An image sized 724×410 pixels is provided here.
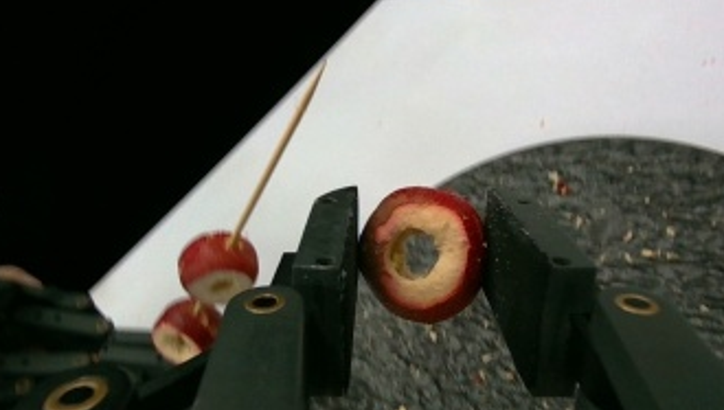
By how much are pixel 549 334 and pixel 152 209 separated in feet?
4.129

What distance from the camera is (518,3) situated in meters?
0.386

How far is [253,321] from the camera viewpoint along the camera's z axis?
0.068 metres

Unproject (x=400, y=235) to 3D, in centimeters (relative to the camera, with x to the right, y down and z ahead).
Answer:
(0.9, 0.7, 10.8)

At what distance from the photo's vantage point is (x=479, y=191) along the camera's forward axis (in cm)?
23.8

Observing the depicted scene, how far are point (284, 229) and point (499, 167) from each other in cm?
18.2

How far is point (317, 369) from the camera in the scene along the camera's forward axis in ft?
0.256

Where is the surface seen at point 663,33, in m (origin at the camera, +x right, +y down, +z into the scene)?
(0.172, -0.098, 0.263)

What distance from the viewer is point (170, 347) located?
217mm

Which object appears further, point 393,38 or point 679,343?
point 393,38

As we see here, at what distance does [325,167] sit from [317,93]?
15.0 centimetres

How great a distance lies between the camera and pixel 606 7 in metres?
0.311

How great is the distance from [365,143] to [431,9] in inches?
7.78

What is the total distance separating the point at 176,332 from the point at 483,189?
0.158 meters

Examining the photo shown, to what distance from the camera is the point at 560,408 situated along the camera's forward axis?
0.526 feet

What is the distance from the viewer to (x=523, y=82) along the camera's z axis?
1.015 ft

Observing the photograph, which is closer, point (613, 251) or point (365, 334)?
point (613, 251)

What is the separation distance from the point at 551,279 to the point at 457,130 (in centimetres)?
25.5

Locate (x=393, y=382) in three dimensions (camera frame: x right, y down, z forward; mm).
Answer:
(14, 76, 204)

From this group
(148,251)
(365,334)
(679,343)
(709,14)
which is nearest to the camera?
(679,343)

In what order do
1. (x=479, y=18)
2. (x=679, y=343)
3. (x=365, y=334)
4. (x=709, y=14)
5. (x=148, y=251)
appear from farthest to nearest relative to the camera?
(x=148, y=251) → (x=479, y=18) → (x=709, y=14) → (x=365, y=334) → (x=679, y=343)

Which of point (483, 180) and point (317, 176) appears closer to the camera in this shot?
point (483, 180)

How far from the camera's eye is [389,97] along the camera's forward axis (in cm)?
40.5
